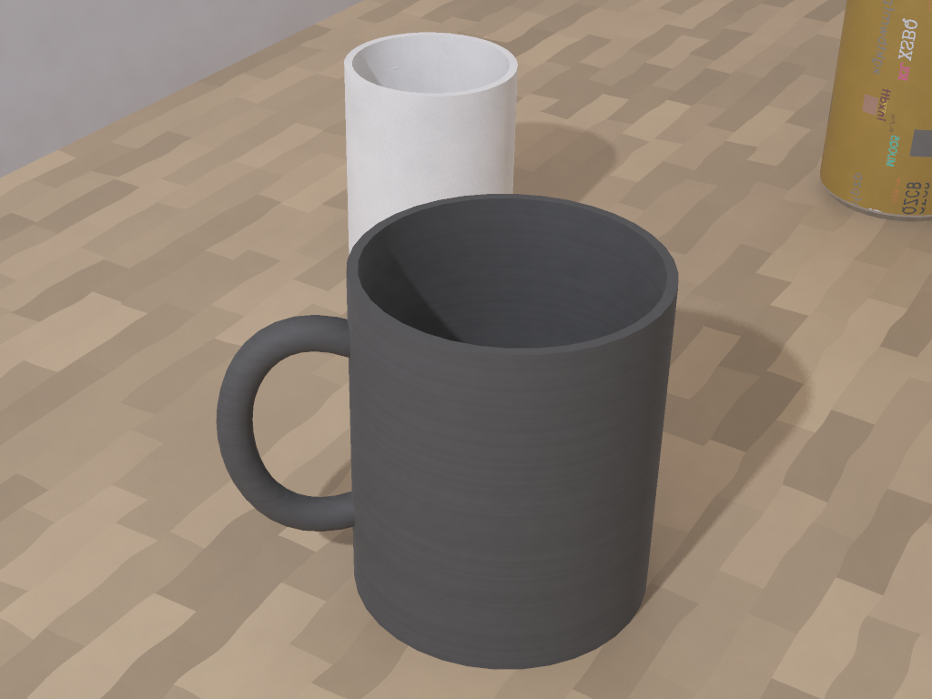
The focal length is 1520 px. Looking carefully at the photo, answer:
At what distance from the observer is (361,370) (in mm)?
395

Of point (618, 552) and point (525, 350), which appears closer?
point (525, 350)

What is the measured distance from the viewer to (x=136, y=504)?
47.8 centimetres

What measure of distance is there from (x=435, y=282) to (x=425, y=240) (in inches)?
0.60

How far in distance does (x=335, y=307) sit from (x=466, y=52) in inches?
4.47

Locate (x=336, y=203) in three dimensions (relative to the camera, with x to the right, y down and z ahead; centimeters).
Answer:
(-5.7, -6.4, 66.1)

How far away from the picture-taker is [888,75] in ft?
2.045

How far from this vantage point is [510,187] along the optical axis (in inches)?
23.21

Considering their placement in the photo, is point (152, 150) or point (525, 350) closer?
point (525, 350)

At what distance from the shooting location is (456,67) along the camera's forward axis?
0.603 metres

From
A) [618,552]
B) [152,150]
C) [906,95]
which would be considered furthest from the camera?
[152,150]

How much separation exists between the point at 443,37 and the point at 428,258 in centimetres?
18.6

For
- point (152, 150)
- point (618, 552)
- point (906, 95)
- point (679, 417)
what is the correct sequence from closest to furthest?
point (618, 552) < point (679, 417) < point (906, 95) < point (152, 150)

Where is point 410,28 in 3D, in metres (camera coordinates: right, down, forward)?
(-0.031, -0.179, 0.847)

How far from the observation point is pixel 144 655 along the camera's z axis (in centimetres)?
42.1

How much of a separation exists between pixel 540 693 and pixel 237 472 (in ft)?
0.337

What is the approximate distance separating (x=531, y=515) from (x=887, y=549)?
137mm

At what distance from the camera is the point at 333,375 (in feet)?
1.785

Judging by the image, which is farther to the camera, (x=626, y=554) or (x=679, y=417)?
(x=679, y=417)

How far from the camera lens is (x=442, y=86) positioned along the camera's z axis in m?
0.609

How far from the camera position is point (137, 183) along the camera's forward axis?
67.4 cm

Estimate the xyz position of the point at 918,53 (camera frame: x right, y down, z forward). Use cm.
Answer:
(18.3, -12.0, 61.3)

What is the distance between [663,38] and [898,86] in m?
0.238
